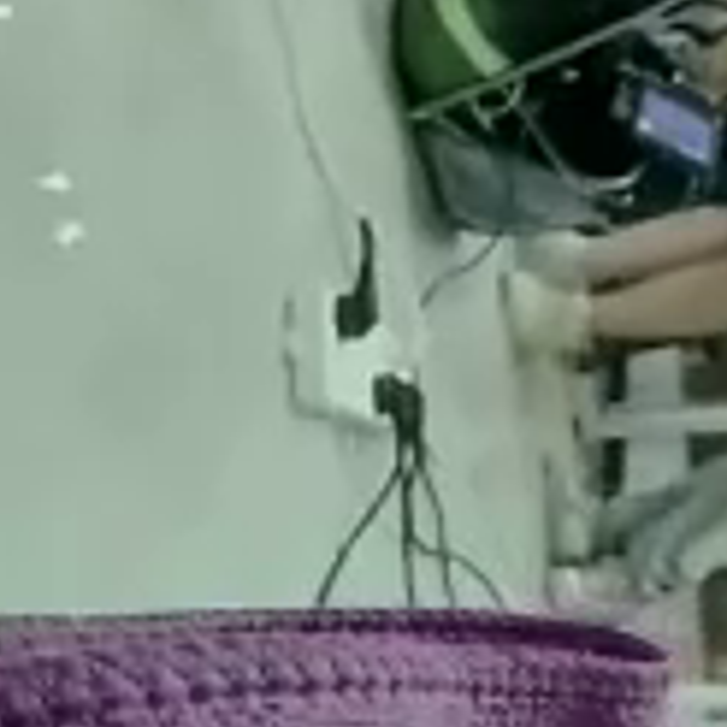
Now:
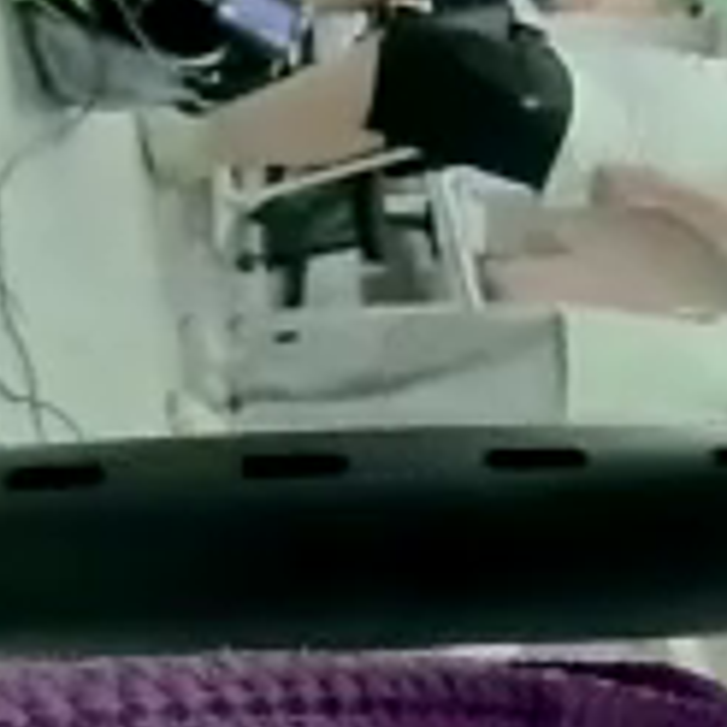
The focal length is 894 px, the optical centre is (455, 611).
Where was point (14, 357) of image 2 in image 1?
[432, 517]
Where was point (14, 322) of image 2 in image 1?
[432, 481]
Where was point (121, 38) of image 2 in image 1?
[531, 160]
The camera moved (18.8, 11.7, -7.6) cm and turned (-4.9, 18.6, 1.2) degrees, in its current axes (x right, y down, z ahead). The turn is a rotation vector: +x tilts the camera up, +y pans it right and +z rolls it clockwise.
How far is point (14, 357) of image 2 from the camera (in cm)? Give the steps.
In image 1: (432, 517)
Lens distortion: too large to triangulate
Depth ≈ 102.7 cm
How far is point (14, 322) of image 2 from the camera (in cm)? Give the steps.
In image 1: (432, 481)
Lens distortion: too large to triangulate
Depth ≈ 102.3 cm
